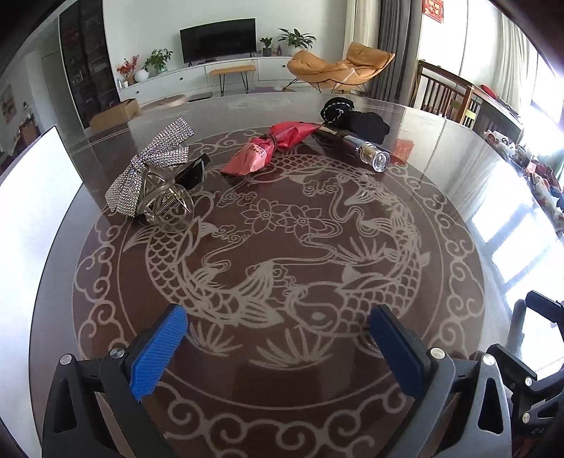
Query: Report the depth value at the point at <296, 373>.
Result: Around 0.098 meters
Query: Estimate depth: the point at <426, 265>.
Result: Around 0.134 meters
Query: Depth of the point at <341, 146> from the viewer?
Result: Around 0.203 meters
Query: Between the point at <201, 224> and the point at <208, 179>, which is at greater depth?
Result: The point at <208, 179>
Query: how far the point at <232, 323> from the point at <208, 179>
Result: Around 0.136 meters
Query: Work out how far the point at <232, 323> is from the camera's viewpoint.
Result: Around 0.114 meters
